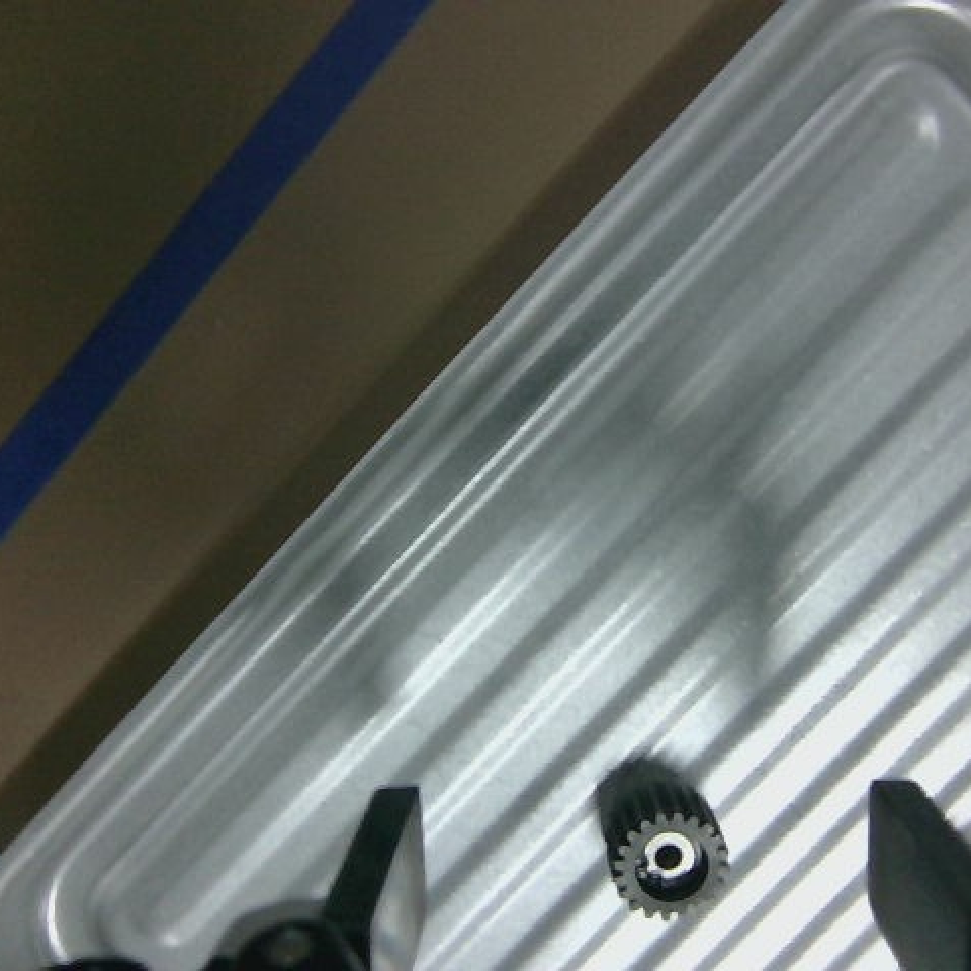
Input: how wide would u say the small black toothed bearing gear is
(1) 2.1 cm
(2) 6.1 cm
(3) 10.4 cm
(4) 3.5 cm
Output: (1)
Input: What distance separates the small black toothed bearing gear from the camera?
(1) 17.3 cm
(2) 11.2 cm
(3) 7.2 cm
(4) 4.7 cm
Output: (1)
